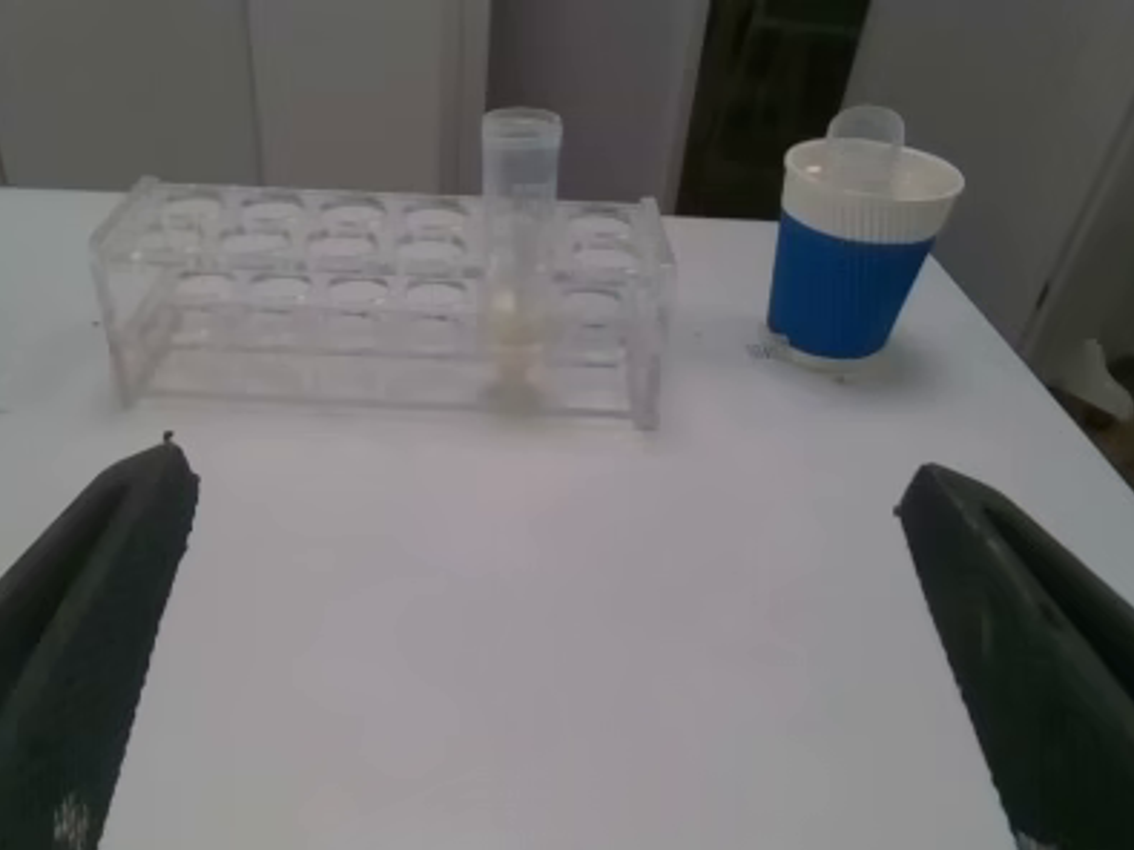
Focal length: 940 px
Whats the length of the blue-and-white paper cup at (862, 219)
About 98 mm.
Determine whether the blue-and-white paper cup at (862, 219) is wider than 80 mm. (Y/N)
N
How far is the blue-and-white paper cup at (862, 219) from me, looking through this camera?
I'd say 404 mm.
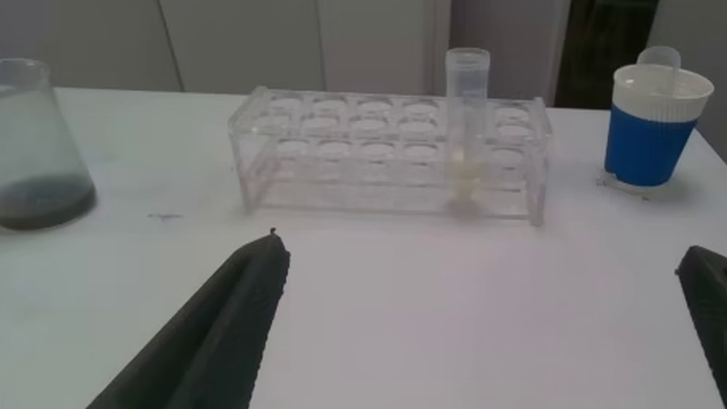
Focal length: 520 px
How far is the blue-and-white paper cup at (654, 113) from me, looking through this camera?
I'd say 406 mm.
